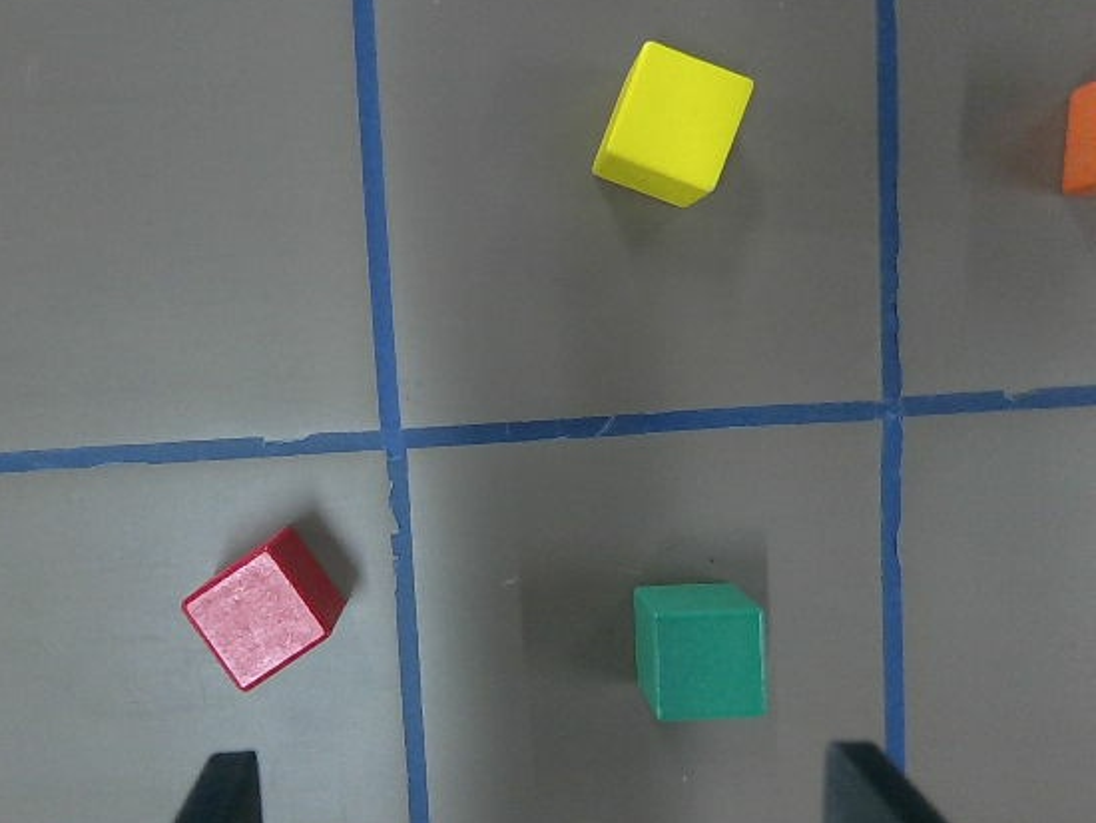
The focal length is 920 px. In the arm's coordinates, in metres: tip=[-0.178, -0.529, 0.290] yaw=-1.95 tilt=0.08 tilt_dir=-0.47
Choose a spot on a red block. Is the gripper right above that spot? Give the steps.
Red block: at (274, 602)
Where the gripper would land: (490, 534)
Error right in the picture ≈ -0.096 m
Error up in the picture ≈ -0.021 m
Picture right, in the arm's axes = (cos(yaw), sin(yaw)) = (cos(-1.95), sin(-1.95)) = (-0.370, -0.929)
Picture up, in the arm's axes = (-sin(yaw), cos(yaw)) = (0.929, -0.370)
Move = error right × picture right + error up × picture up = -0.096 × (-0.370, -0.929) + (-0.021) × (0.929, -0.370) = (0.016, 0.097) m
New position = tip + move = (-0.178, -0.529) + (0.016, 0.097) = (-0.162, -0.432) m
Length of the move = √(0.016² + 0.097²) = 0.098 m
Lined up (within 0.02 m)? 0.098 ≥ 0.02, so no
